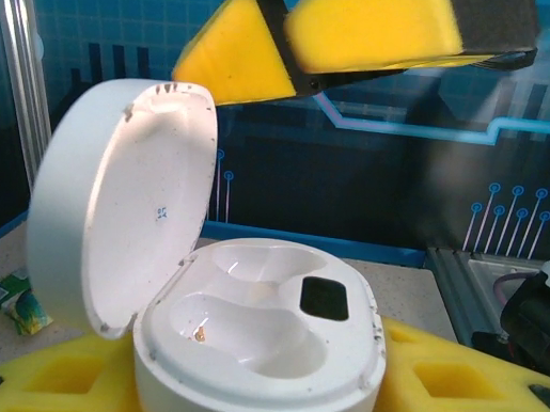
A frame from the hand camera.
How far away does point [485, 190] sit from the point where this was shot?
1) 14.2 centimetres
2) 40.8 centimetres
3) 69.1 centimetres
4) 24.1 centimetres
3) 69.1 centimetres
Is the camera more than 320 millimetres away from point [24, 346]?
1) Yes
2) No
1) Yes
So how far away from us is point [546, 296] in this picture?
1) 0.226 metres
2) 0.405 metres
2) 0.405 metres
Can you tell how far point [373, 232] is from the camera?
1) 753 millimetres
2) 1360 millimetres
1) 753 millimetres
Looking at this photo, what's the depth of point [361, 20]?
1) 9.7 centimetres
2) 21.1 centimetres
1) 9.7 centimetres
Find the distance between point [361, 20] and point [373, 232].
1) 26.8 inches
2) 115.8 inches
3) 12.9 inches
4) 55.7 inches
1) 26.8 inches
